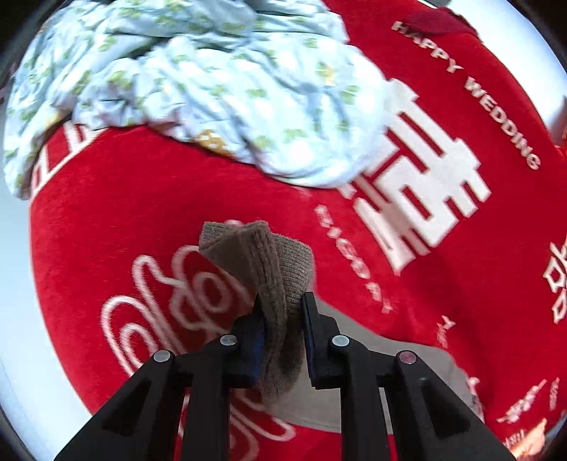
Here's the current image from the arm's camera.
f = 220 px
Input: From this vantage point, how far off is the spot at (183, 256) in centimetres? Return JSON.
Output: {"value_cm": 15.3}
Input: From this vantage point, how far off is the spot at (375, 120) in centimetres? Return JSON.
Output: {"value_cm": 26.1}
Input: From this vantage point, how far off is the spot at (302, 85) in centimetres? Return JSON.
Output: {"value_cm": 23.0}
